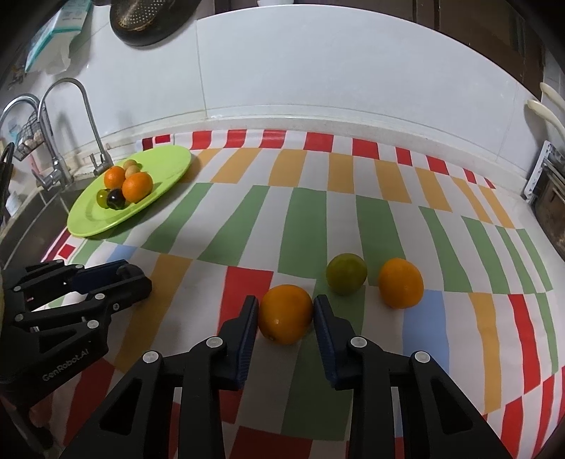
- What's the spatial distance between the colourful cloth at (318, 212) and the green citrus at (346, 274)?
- Approximately 8.8 cm.
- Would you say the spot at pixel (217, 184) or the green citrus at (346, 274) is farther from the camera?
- That's the spot at pixel (217, 184).
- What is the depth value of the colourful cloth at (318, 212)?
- Estimated at 20.9 cm.
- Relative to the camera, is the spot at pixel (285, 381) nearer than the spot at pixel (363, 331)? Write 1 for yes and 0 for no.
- 1
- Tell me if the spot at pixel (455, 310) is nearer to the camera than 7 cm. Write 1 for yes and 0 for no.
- 0
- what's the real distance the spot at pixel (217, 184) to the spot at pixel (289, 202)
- 9.6 cm
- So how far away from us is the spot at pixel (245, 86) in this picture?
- The depth is 28.7 cm.
